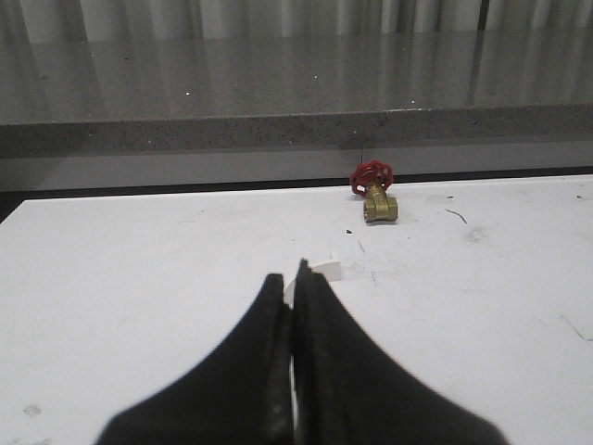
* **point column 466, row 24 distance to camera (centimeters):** 112
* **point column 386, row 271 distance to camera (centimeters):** 42
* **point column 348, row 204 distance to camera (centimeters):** 54
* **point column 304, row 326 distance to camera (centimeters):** 10
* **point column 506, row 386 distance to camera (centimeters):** 30
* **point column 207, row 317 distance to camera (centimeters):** 37
